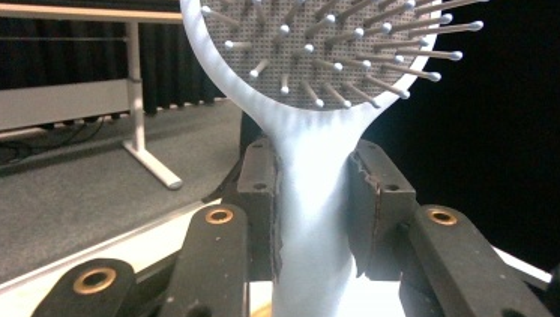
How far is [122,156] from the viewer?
5.347 feet

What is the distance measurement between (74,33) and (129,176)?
26.84 inches

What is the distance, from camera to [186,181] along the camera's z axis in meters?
1.529

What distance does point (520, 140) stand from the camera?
1.366ft

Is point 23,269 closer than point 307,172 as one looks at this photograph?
No

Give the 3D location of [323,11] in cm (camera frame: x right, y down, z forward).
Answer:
(1.0, -3.5, 7.7)

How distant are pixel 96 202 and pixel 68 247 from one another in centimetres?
25.1

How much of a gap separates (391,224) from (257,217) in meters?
0.031

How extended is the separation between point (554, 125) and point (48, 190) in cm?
160.9

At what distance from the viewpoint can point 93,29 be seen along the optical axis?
1.479m

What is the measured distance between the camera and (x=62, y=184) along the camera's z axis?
1.379m

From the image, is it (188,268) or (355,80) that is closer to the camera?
(188,268)

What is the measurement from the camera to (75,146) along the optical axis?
1.654 meters

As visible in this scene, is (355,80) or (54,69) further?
(54,69)

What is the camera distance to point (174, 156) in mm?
1705

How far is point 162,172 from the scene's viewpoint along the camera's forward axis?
149.9cm

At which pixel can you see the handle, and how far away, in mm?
(311,200), 92 mm

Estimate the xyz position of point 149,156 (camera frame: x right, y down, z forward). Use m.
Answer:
(-0.642, -0.008, 1.593)
